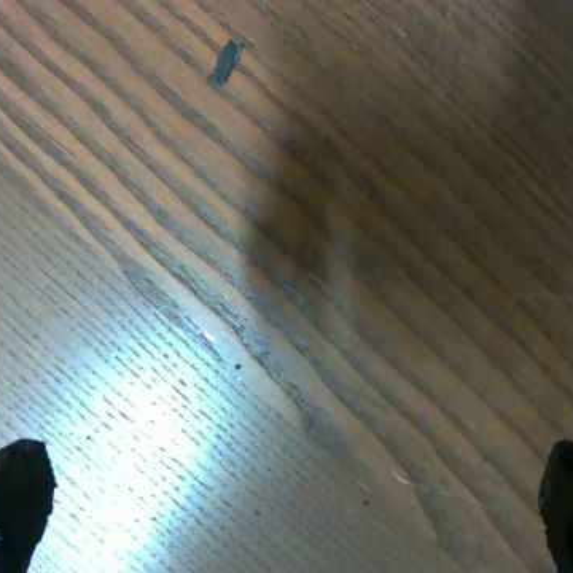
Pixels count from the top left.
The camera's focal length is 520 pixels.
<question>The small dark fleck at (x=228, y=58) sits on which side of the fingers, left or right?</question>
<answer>Left.</answer>
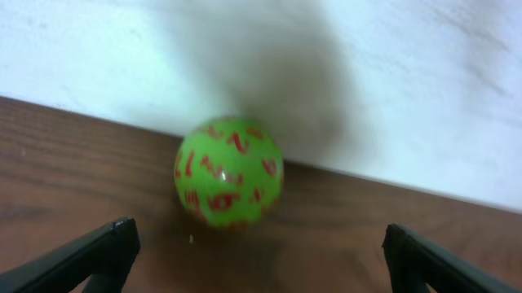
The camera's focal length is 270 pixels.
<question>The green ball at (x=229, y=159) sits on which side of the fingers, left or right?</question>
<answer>Left.</answer>
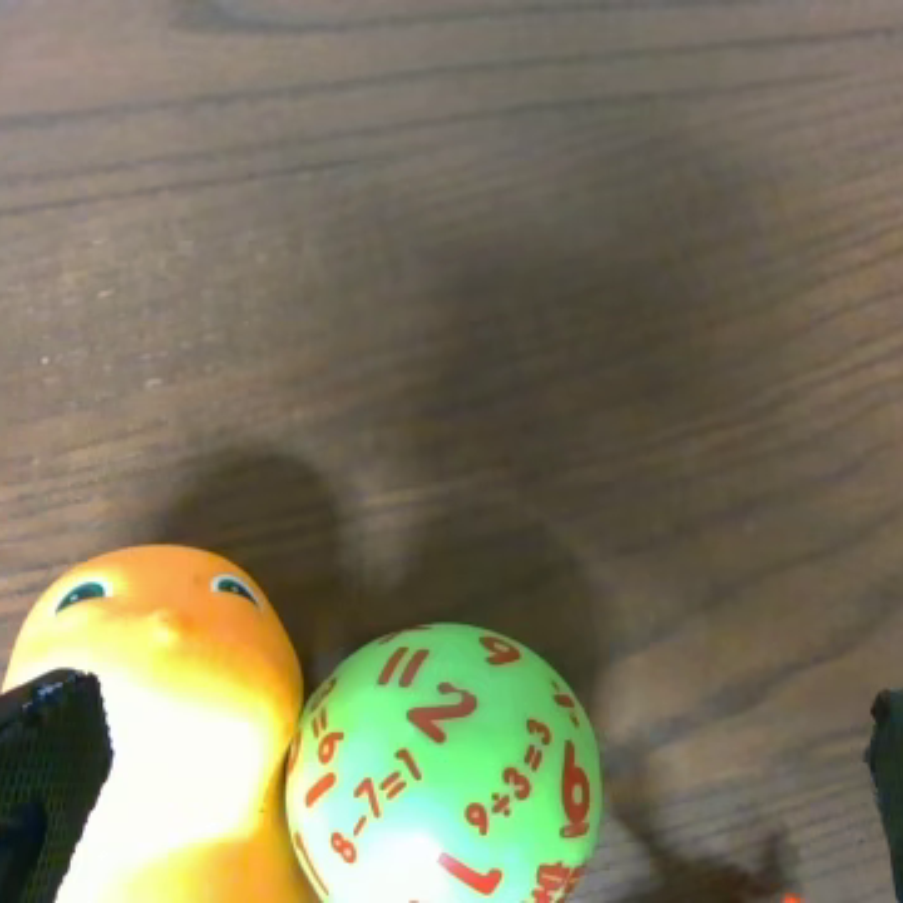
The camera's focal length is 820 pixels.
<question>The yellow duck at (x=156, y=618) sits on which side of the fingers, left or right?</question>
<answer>Left.</answer>
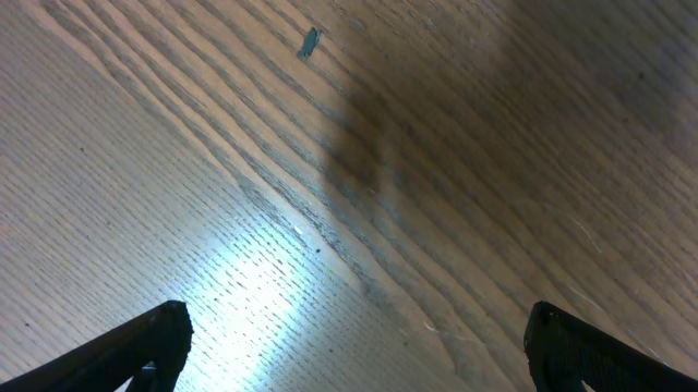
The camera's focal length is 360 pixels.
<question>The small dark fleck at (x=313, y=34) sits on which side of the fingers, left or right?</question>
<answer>Left.</answer>
